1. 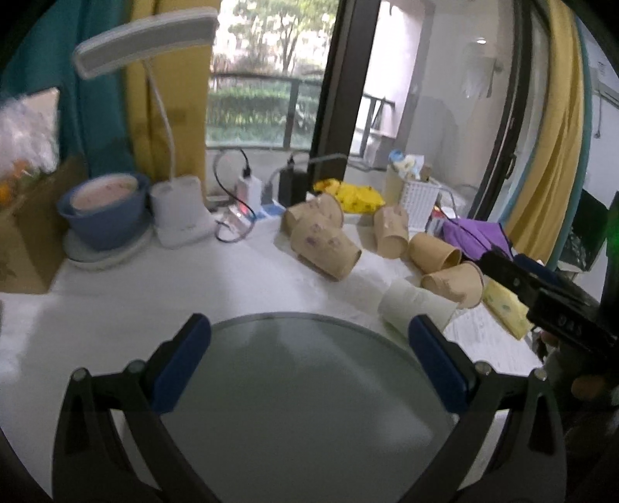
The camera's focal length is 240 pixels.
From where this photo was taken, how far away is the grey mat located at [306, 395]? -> 7.4 inches.
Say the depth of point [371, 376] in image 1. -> 8.3 inches.
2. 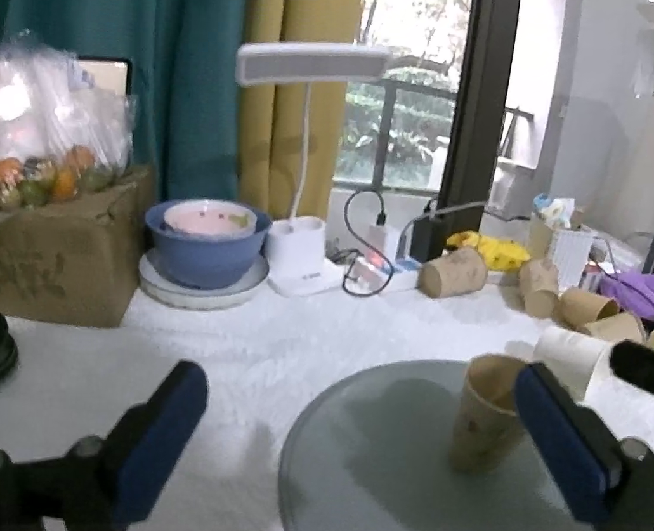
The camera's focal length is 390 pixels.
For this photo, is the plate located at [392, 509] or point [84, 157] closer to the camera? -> The plate located at [392, 509].
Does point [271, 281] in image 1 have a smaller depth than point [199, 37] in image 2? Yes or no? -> Yes.
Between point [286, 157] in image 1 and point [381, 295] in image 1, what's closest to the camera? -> Point [381, 295] in image 1.
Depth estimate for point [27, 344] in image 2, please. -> 12.4 inches.
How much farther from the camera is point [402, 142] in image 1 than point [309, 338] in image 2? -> 6.5 inches.
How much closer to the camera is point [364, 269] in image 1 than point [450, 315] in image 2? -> 5.8 inches.
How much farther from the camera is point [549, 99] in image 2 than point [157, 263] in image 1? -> 14.6 inches.
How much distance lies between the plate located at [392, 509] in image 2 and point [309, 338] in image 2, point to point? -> 8.8 inches.
